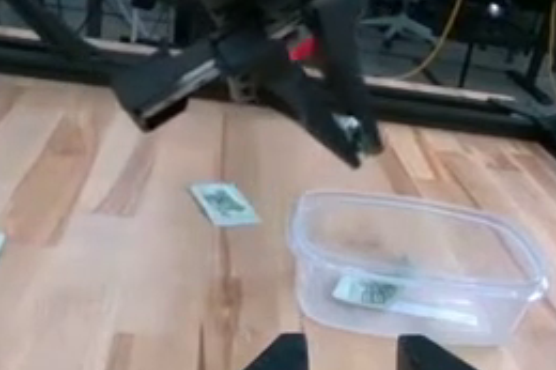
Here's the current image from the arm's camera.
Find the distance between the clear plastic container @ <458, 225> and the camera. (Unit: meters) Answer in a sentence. I'd say 0.506m.
